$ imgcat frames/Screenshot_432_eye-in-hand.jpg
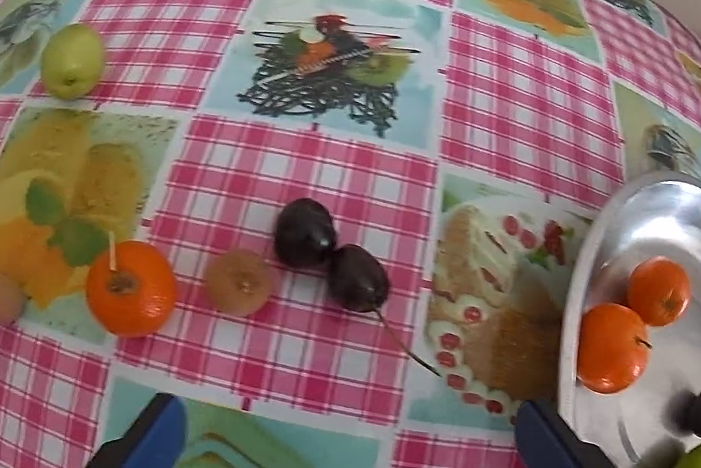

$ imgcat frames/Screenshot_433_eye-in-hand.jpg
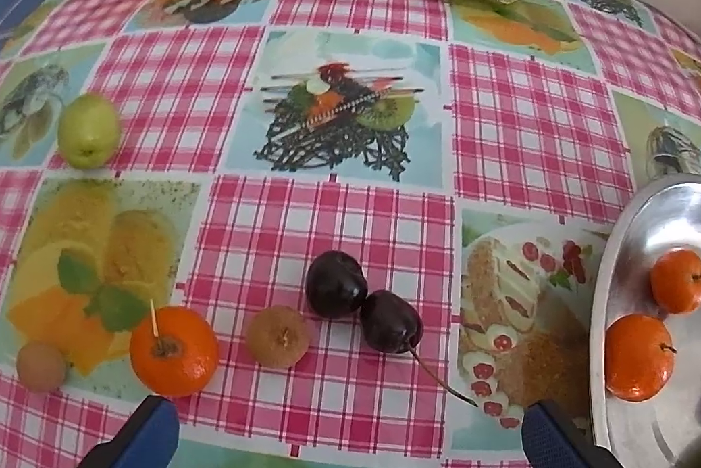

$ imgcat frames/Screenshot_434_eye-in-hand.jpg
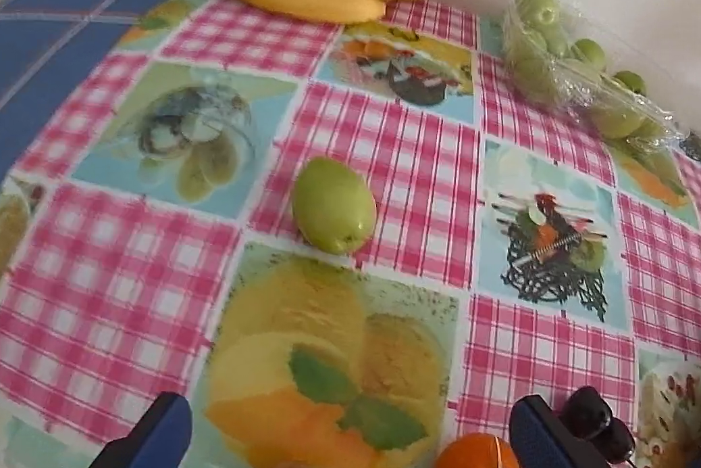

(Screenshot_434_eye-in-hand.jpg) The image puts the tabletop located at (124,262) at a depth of 8in.
